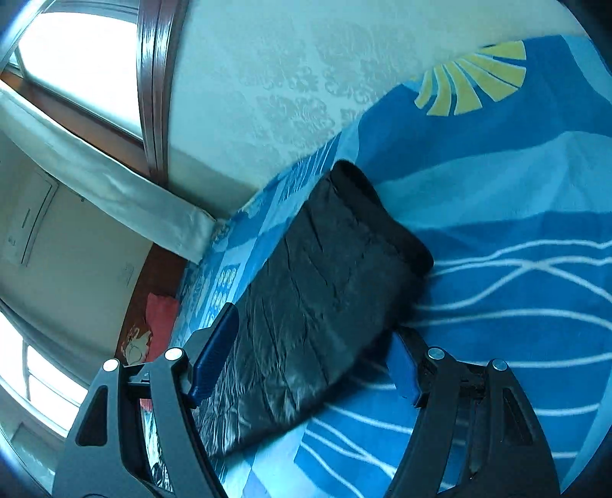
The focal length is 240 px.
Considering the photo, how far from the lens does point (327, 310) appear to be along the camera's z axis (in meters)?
0.126

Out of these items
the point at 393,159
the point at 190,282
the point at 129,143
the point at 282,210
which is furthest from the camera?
the point at 190,282

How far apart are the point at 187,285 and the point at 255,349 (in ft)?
4.472

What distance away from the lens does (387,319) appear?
0.095 metres

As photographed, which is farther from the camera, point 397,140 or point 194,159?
point 194,159

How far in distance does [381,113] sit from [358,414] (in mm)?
237

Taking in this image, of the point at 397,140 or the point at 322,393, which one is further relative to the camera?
the point at 397,140

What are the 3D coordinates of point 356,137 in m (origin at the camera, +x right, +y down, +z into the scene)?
(0.050, -0.111, 0.216)

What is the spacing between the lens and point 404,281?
95mm

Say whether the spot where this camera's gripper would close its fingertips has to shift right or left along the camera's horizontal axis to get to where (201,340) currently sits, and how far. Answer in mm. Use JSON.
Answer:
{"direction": "left", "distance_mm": 42}

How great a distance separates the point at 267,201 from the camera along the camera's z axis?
0.412 metres

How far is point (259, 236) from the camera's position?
363mm

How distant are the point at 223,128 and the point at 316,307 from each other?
13.65 inches

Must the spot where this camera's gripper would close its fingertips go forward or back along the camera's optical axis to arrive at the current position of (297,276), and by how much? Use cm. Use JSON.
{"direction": "forward", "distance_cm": 3.1}

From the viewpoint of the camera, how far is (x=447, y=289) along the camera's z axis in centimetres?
9.5

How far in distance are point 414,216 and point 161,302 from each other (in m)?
1.626

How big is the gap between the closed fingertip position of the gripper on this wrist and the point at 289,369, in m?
0.040

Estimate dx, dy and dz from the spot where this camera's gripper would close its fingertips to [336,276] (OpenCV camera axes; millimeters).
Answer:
(16, -20, 2)

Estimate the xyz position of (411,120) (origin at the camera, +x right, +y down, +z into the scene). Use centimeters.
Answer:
(8.3, -10.0, 15.3)

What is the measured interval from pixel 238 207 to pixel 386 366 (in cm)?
59.6

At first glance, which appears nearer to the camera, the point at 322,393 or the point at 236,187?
the point at 322,393

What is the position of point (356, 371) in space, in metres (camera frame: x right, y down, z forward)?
(0.027, 0.067, 0.113)

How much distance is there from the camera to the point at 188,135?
38.7 centimetres

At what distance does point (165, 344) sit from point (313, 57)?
1491 millimetres

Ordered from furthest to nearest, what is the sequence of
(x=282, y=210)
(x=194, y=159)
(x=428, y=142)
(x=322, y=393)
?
(x=194, y=159) > (x=282, y=210) > (x=428, y=142) > (x=322, y=393)

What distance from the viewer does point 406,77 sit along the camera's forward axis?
6.63 inches

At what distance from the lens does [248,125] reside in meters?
0.320
